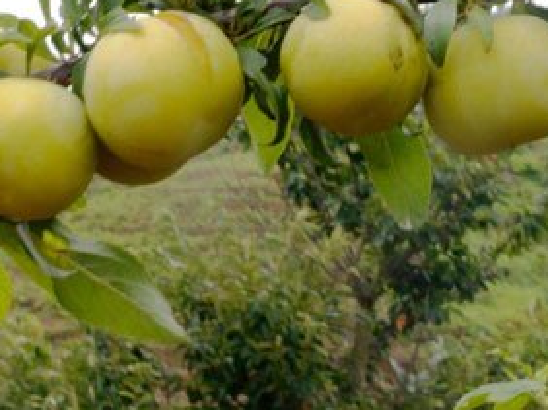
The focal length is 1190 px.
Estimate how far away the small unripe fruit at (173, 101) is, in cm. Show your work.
Edge pixels: (81, 91), (245, 91)
Physical size ≈ 6.3 cm
Size in the image = 245 - 81 = 164 px
Depth = focal length · physical size / size in the image = 1190 · 6.3 / 164 = 45.7 cm
